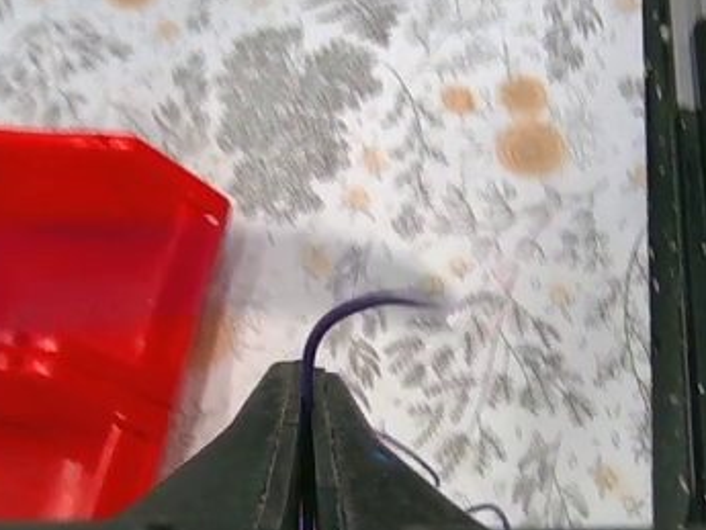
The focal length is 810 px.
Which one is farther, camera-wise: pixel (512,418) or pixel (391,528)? Pixel (512,418)
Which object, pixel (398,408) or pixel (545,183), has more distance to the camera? Pixel (545,183)
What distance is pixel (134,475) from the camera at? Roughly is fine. 14 inches
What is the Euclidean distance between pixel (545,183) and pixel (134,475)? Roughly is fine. 11 inches
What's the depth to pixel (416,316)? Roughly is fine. 17 inches
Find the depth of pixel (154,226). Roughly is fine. 17 inches
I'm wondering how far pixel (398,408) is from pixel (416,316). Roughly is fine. 2 inches
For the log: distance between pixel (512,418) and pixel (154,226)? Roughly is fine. 9 inches
